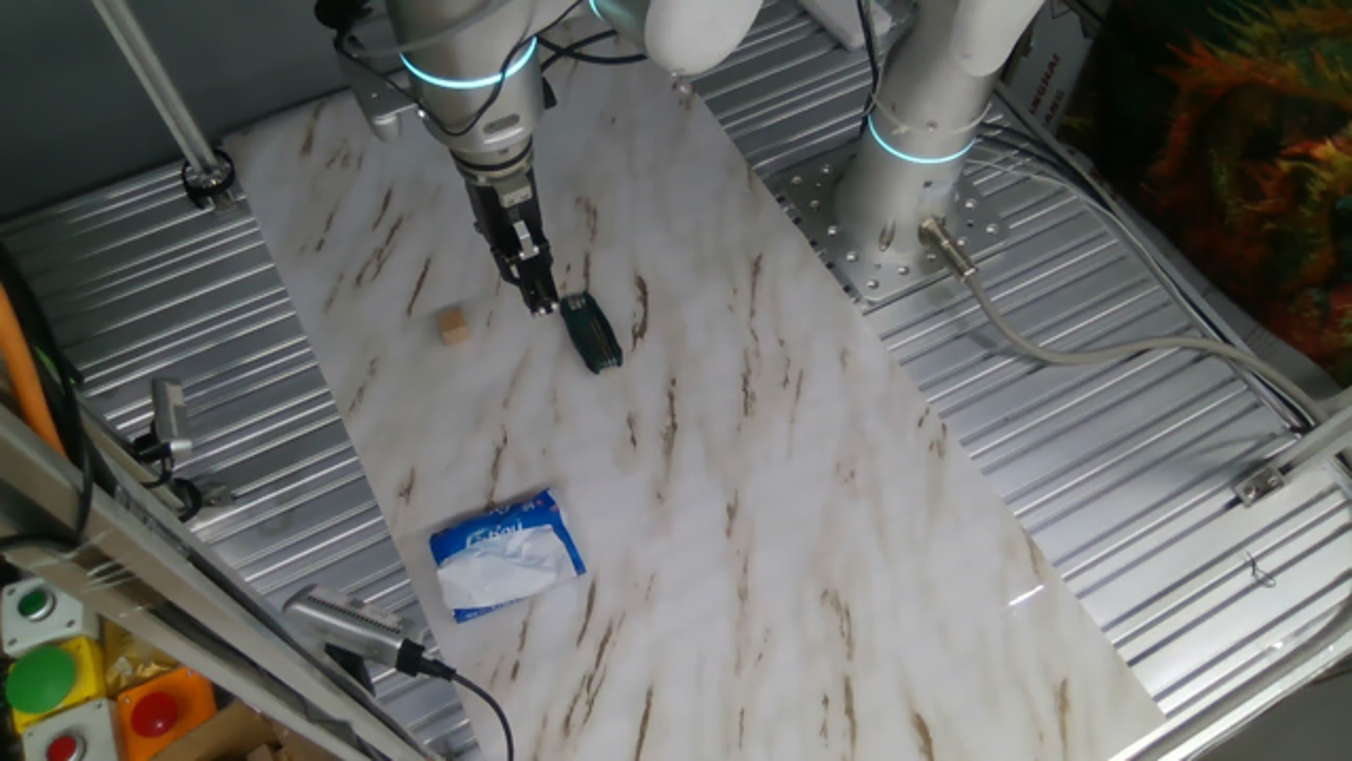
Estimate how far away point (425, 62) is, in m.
0.68
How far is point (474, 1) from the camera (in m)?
0.63
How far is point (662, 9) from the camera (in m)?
0.62
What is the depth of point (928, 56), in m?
0.97
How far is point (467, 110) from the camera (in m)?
0.71
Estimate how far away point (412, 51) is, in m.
0.68
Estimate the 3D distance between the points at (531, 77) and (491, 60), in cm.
5.6
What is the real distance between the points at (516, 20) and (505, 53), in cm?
2.5
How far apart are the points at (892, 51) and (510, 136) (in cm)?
48.0
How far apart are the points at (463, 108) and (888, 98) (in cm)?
52.3
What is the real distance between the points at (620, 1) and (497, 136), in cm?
15.6
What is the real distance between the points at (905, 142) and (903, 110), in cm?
4.2
